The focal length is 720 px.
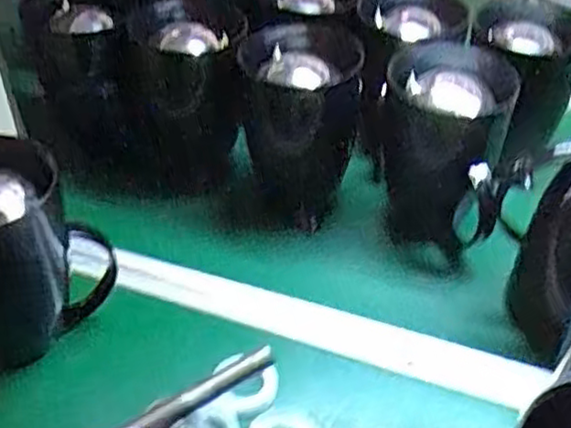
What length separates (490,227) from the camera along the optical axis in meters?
0.733

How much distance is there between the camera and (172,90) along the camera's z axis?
834mm

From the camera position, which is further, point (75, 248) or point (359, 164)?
point (359, 164)

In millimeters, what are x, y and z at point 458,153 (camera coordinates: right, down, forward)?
(184, -65, 754)

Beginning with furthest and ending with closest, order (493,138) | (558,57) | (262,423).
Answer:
(558,57) → (493,138) → (262,423)

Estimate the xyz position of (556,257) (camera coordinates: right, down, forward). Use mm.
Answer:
(259, 41, 673)

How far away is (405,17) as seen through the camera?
2.817ft

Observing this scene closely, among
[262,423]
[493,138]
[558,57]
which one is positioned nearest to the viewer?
[262,423]

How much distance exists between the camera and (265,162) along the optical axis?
2.813 ft

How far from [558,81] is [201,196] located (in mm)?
442

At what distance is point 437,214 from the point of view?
32.00 inches

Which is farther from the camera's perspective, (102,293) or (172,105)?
(172,105)

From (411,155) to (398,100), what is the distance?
75 mm

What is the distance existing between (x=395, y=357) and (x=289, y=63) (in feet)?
1.112

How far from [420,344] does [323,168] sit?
27.4cm

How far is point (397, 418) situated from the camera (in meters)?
0.625

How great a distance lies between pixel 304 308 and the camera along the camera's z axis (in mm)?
706

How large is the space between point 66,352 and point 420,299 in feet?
1.294

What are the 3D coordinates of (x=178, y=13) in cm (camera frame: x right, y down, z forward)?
(-12.5, -23.6, 85.1)

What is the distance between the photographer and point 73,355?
74.0 centimetres

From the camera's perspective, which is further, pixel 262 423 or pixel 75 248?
pixel 75 248

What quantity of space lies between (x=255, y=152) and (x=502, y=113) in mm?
286

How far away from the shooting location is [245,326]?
700mm
